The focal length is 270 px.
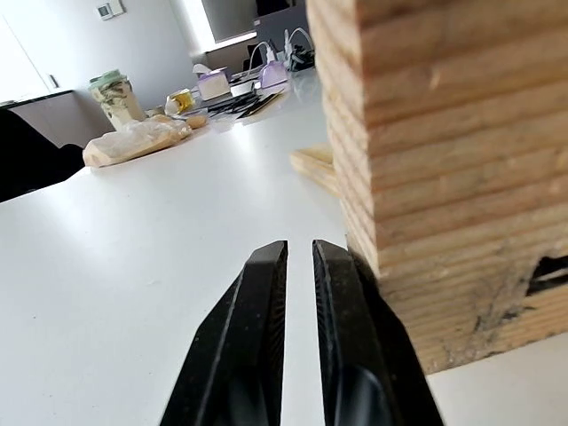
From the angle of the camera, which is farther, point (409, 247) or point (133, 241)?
point (133, 241)

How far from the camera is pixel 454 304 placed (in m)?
0.08

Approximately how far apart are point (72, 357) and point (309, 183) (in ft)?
0.73

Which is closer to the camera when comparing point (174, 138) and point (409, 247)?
point (409, 247)

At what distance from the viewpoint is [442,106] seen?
0.158 ft

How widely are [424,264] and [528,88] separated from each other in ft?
0.13

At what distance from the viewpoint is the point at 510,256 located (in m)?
0.07

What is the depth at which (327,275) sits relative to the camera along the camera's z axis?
0.07 meters

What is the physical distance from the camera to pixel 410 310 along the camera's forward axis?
77 mm

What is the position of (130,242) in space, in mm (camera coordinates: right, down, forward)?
(-153, 12, 256)

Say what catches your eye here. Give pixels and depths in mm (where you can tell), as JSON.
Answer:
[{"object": "pale wall", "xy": [54, 35]}, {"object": "small panel", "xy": [107, 11]}, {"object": "lidded jar", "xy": [114, 92], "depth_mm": 582}]

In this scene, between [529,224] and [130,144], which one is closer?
[529,224]

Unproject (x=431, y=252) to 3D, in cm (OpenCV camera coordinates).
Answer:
(3.4, 0.5, 6.5)

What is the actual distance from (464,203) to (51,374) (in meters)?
0.21

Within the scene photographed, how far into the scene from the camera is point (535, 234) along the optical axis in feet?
0.22

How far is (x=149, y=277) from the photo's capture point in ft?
0.67

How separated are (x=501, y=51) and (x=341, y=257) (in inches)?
2.22

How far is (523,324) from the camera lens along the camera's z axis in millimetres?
92
